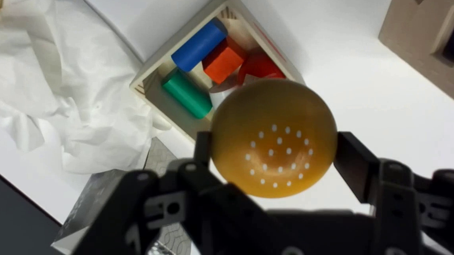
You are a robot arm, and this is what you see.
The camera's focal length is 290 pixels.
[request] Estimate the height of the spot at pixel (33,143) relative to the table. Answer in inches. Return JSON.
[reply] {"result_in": 0.8}
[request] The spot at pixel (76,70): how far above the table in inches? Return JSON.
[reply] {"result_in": 1.3}
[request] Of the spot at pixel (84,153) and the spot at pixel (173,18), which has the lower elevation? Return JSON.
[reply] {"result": "spot at pixel (173,18)"}
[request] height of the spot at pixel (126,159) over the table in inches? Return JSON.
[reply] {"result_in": 2.1}
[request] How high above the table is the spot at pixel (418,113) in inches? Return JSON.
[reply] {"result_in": 0.0}
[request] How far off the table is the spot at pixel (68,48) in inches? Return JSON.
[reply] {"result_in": 1.1}
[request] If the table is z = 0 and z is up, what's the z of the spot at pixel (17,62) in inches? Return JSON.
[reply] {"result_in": 2.7}
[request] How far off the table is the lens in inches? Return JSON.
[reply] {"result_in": 12.4}
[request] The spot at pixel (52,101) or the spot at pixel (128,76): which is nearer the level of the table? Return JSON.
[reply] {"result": "spot at pixel (128,76)"}
